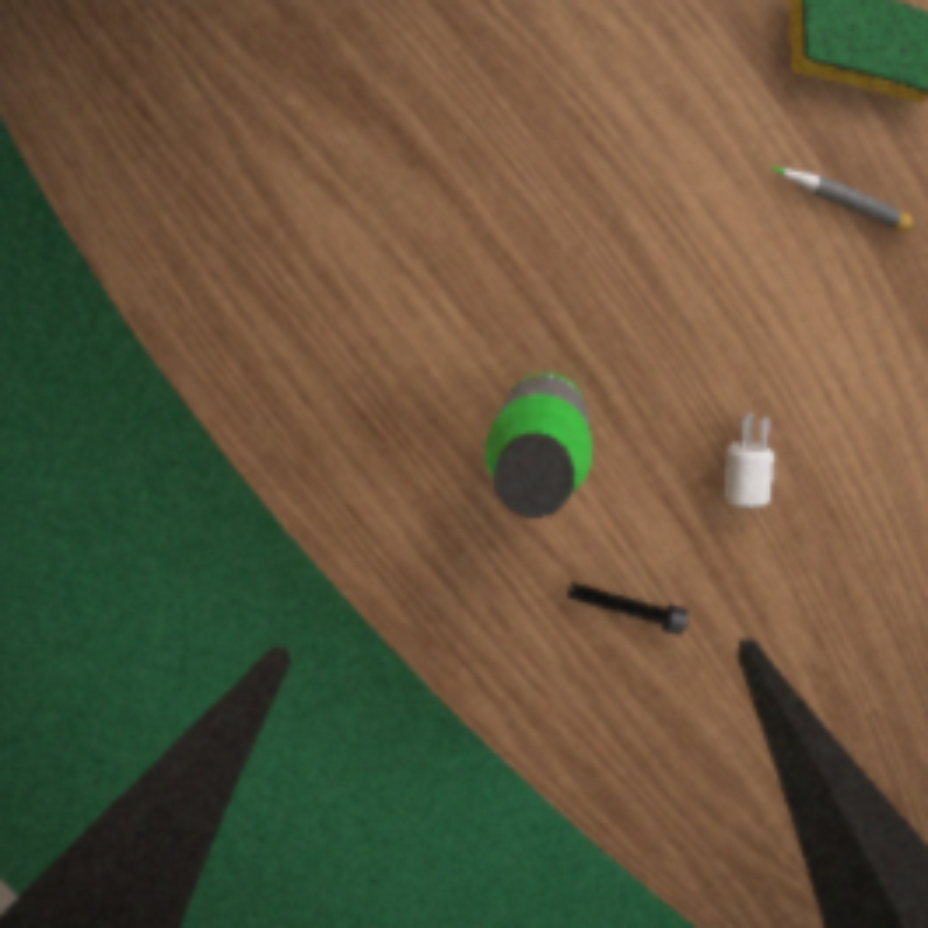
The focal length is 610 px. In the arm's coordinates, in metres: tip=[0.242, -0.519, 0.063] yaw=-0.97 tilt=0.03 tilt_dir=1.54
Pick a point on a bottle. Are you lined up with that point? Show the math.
Bottle: pixel (541, 460)
Spot straight below the gripper: (535, 479)
Offset right in the picture: about 0.001 m
Offset up in the picture: about 0.007 m
Picture right, in the arm's axes = (cos(yaw), sin(yaw)) = (cos(-0.97), sin(-0.97)) = (0.565, -0.825)
Picture up, in the arm's axes = (-sin(yaw), cos(yaw)) = (0.825, 0.565)
Move = offset right * picture right + offset up * picture up = 0.001 * (0.565, -0.825) + 0.007 * (0.825, 0.565) = (0.006, 0.003) m
New position = tip + move = (0.242, -0.519) + (0.006, 0.003) = (0.248, -0.516) m
Length of the move = sqrt(0.006^2 + 0.003^2) = 0.007 m
Lined up (within 0.02 m)? 0.007 < 0.02, so yes
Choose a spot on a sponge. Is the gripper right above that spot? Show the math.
Sponge: pixel (863, 40)
Spot straight below the gripper: (535, 479)
Offset right in the picture: about 0.180 m
Offset up in the picture: about 0.228 m
Picture right, in the arm's axes = (cos(yaw), sin(yaw)) = (cos(-0.97), sin(-0.97)) = (0.565, -0.825)
Picture up, in the arm's axes = (-sin(yaw), cos(yaw)) = (0.825, 0.565)
Move = offset right * picture right + offset up * picture up = 0.180 * (0.565, -0.825) + 0.228 * (0.825, 0.565) = (0.290, -0.020) m
New position = tip + move = (0.242, -0.519) + (0.290, -0.020) = (0.532, -0.539) m
Length of the move = sqrt(0.290^2 + (-0.020)^2) = 0.291 m
Lined up (within 0.02 m)? 0.291 >= 0.02, so no
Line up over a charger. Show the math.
Charger: pixel (747, 467)
Spot straight below the gripper: (535, 479)
Offset right in the picture: about 0.111 m
Offset up in the picture: about -0.025 m
Picture right, in the arm's axes = (cos(yaw), sin(yaw)) = (cos(-0.97), sin(-0.97)) = (0.565, -0.825)
Picture up, in the arm's axes = (-sin(yaw), cos(yaw)) = (0.825, 0.565)
Move = offset right * picture right + offset up * picture up = 0.111 * (0.565, -0.825) + (-0.025) * (0.825, 0.565) = (0.042, -0.106) m
New position = tip + move = (0.242, -0.519) + (0.042, -0.106) = (0.284, -0.625) m
Length of the move = sqrt(0.042^2 + (-0.106)^2) = 0.114 m
Lined up before the move (within 0.02 m)? 0.114 >= 0.02, so no
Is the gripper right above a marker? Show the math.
Marker: pixel (852, 201)
Spot straight below the gripper: (535, 479)
Offset right in the picture: about 0.175 m
Offset up in the picture: about 0.130 m
Picture right, in the arm's axes = (cos(yaw), sin(yaw)) = (cos(-0.97), sin(-0.97)) = (0.565, -0.825)
Picture up, in the arm's axes = (-sin(yaw), cos(yaw)) = (0.825, 0.565)
Move = offset right * picture right + offset up * picture up = 0.175 * (0.565, -0.825) + 0.130 * (0.825, 0.565) = (0.206, -0.071) m
New position = tip + move = (0.242, -0.519) + (0.206, -0.071) = (0.448, -0.590) m
Length of the move = sqrt(0.206^2 + (-0.071)^2) = 0.218 m
Lined up (within 0.02 m)? 0.218 >= 0.02, so no
